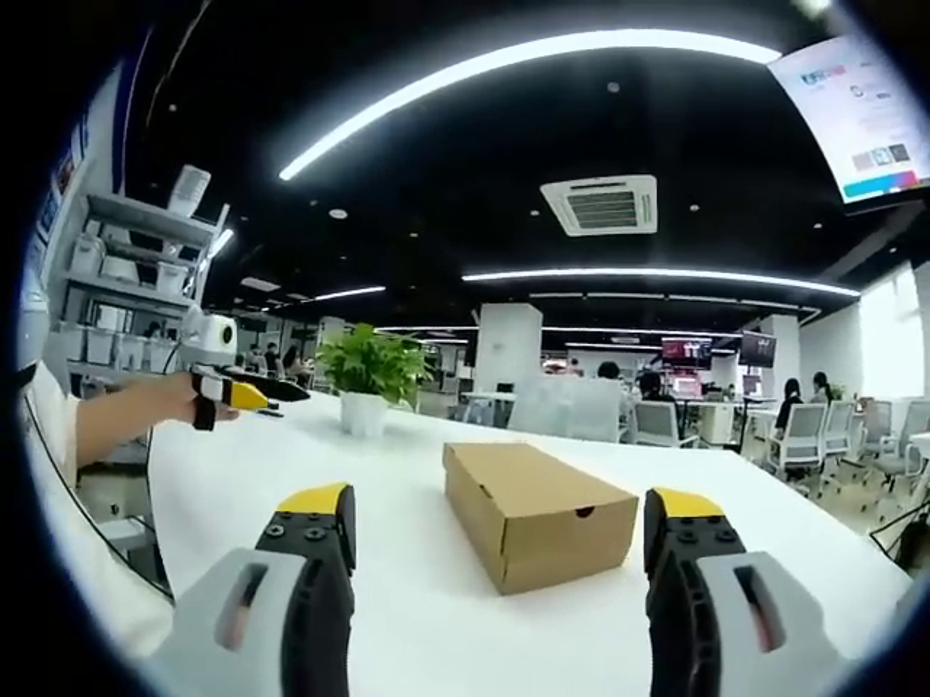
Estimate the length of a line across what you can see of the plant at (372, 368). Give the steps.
Actual size: about 17.2 cm
Edge pixels: (367, 393), (380, 334)
Size in pixels = sqrt((380 - 367)^2 + (393 - 334)^2) = 60 px
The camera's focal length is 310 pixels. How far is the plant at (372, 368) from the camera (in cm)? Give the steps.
Depth = focal length * actual size / size in pixels = 310 * 17.2 / 60 = 88.9 cm
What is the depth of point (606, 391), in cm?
117.8
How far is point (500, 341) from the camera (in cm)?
548.6
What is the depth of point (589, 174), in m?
2.019
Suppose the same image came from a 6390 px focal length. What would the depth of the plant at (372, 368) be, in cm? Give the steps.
Depth = focal length * actual size / size in pixels = 6390 * 17.2 / 60 = 1831.8 cm
